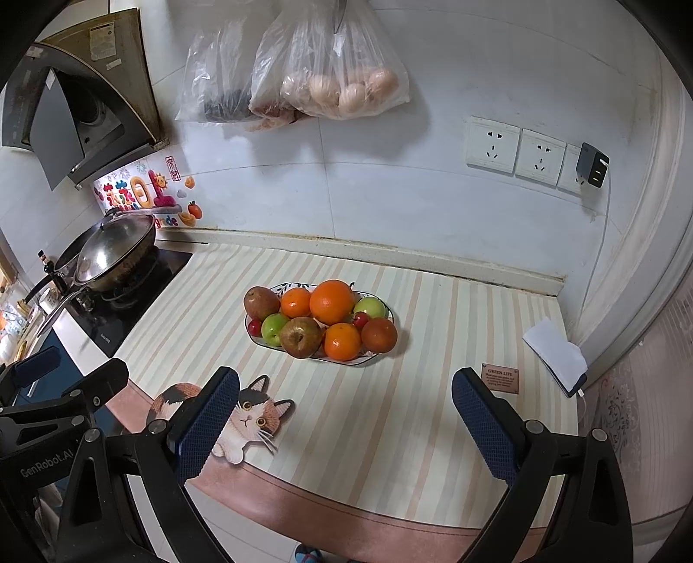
Which of the dark red fruit seen at <379, 334> or the pear would a right-to-left scan of the image pass over first? -> the dark red fruit
If one arm comes in from the left edge of the photo and another from the right, which arm is nearer to the white cloth seen at <557, 353>, right or left? -> right
In the camera view, does sliding the dark red fruit seen at <379, 334> toward the pear mean moving it right or left? -> left
